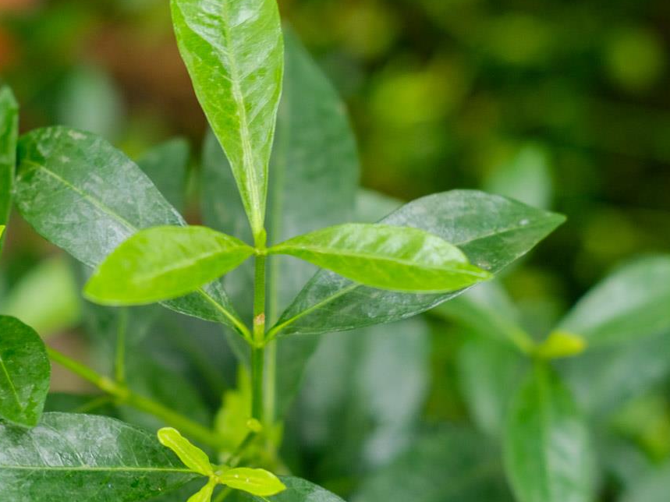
Set the gripper width for the green stem at pixel (141, 401): how wide is it?
0.3 cm
What's the length of the vector from the green leaf at pixel (230, 47) to the green stem at pixel (141, 401)?
8.2 cm
